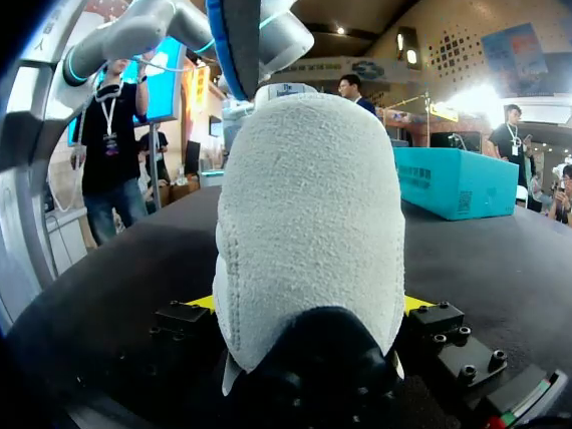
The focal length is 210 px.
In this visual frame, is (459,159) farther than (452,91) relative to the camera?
No

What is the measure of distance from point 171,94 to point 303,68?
5.927m

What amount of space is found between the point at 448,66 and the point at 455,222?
21.396ft

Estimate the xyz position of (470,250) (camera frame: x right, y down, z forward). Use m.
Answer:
(0.248, 0.049, 0.203)

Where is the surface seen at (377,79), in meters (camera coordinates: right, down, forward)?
(2.649, -4.136, 5.001)

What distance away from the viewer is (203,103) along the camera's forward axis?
4.309 meters

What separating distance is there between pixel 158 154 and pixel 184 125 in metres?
1.760

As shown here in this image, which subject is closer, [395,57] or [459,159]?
[459,159]

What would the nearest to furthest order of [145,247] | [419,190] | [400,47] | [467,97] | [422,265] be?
[422,265]
[145,247]
[419,190]
[467,97]
[400,47]

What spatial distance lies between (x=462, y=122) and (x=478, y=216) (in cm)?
621.0

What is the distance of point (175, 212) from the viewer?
1.465 ft

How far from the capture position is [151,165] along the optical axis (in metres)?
1.253

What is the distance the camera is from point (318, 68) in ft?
17.634

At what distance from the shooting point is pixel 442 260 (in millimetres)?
194

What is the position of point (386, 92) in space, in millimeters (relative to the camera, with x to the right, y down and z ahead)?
(3008, -3828, 5207)

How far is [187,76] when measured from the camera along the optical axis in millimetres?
3658

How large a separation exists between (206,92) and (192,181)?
3807 mm

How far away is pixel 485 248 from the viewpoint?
198 millimetres

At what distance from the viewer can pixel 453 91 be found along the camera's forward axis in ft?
11.795

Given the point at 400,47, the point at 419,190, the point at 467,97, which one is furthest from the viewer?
the point at 400,47

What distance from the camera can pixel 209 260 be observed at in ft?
0.764

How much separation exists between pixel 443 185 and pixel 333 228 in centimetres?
41.2

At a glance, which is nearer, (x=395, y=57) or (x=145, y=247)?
(x=145, y=247)
